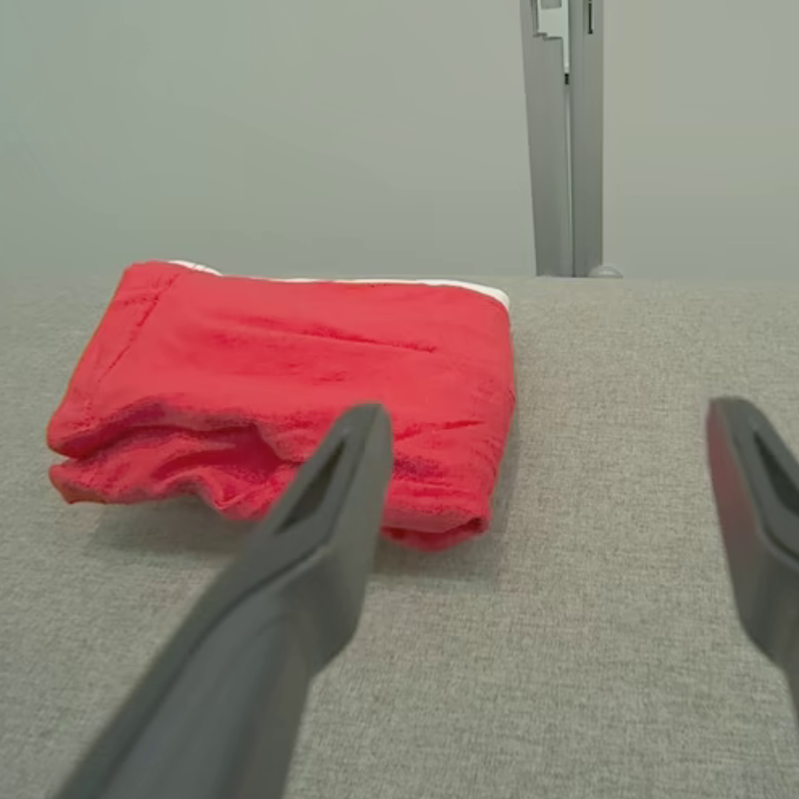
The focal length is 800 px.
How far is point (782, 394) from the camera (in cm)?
35.7
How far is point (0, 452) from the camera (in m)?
0.352
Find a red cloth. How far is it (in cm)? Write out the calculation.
Location: (230, 359)
Opposite edges: (76, 368), (508, 425)
Size in the image = √((508 − 76)² + (425 − 368)²) = 436 px
Actual size ≈ 16.2 cm
Distance from the camera = focal length × actual size ÷ size in the image = 800 × 16.2 ÷ 436 = 29.7 cm
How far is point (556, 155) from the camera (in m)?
0.769
